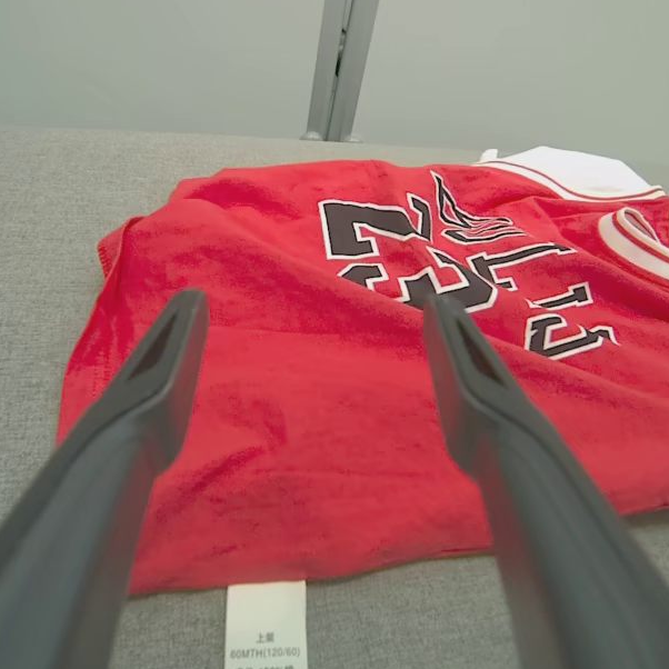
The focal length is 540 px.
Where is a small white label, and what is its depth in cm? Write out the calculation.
Pixel: (266, 638)
Endpoints: (224, 641), (307, 639)
Apparent size = √((307 - 224)² + (641 - 639)²) = 83 px
Real size ≈ 2.6 cm
Depth = focal length · real size / apparent size = 540 · 2.6 / 83 = 16.9 cm
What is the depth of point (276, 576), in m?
0.180
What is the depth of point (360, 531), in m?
0.187
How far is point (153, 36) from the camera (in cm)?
72.6
